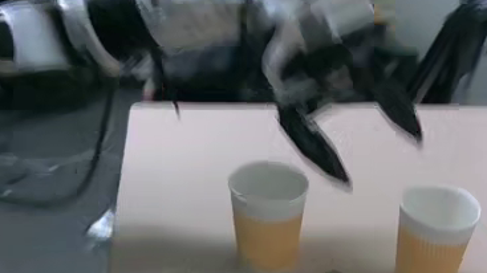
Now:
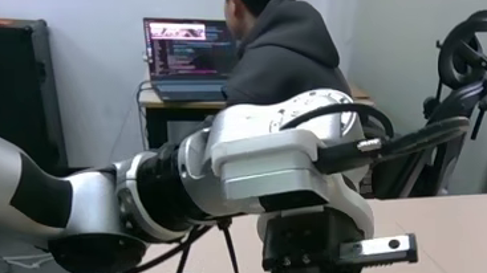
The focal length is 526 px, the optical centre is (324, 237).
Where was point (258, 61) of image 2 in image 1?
out of view
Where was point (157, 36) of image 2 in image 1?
out of view
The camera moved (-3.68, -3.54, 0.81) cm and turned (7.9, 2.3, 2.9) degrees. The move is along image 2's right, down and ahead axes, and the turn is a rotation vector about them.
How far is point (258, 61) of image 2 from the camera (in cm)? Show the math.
In image 1: out of view, so can't triangulate
Estimated depth ≈ 118.8 cm
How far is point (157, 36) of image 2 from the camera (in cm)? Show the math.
In image 1: out of view, so can't triangulate
Estimated depth ≈ 155.9 cm
